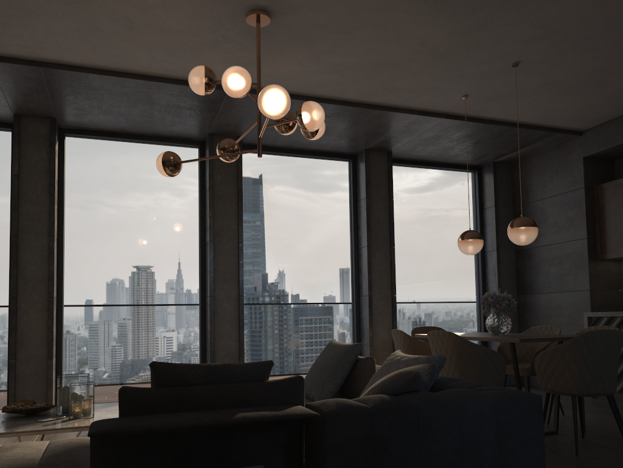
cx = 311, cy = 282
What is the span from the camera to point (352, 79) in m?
4.78

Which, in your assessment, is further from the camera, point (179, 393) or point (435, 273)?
point (435, 273)

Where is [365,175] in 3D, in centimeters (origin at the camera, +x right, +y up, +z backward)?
(67, 132, -659)

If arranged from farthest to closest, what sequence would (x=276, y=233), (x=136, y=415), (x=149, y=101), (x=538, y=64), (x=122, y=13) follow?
(x=276, y=233), (x=149, y=101), (x=538, y=64), (x=122, y=13), (x=136, y=415)

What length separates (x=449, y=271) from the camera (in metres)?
7.26

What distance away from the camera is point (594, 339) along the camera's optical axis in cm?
358

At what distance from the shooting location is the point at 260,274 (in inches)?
250

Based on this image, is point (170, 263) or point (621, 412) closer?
point (621, 412)

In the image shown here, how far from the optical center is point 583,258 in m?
6.25

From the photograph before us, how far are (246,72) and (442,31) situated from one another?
5.40 feet

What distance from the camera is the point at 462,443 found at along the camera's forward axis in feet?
7.69

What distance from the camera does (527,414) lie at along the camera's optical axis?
245cm

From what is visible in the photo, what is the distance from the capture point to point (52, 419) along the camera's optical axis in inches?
136

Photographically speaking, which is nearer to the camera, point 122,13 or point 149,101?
point 122,13

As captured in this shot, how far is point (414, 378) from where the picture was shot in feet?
8.01

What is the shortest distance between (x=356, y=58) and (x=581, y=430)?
11.2ft

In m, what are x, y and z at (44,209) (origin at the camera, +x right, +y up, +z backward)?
(-2.67, 0.73, -5.37)

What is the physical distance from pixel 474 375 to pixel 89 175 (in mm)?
4426

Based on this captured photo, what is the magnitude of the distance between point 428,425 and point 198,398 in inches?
38.3

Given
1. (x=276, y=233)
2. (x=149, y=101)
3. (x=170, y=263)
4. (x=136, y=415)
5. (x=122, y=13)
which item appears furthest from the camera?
(x=276, y=233)

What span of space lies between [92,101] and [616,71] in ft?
15.6

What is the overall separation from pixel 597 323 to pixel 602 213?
1.27 meters

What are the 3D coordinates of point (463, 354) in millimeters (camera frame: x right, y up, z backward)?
(1119, -527, -3959)
